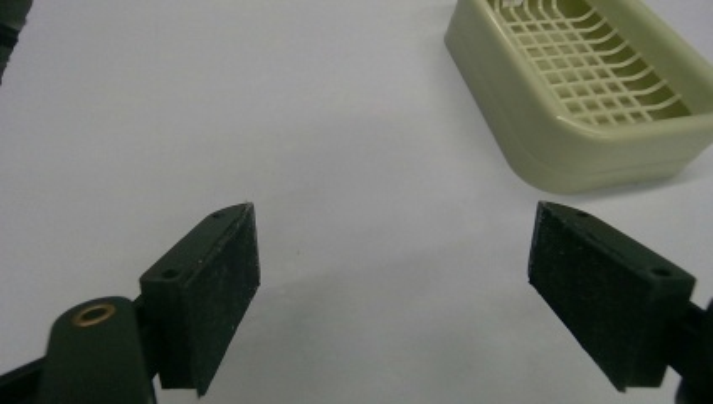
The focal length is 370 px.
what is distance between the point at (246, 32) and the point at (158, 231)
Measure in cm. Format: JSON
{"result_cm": 12.6}
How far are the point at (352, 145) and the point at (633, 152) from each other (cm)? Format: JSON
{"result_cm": 11.0}
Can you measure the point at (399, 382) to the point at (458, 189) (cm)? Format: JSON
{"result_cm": 7.8}
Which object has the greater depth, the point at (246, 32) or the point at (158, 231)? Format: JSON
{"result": "point at (246, 32)"}
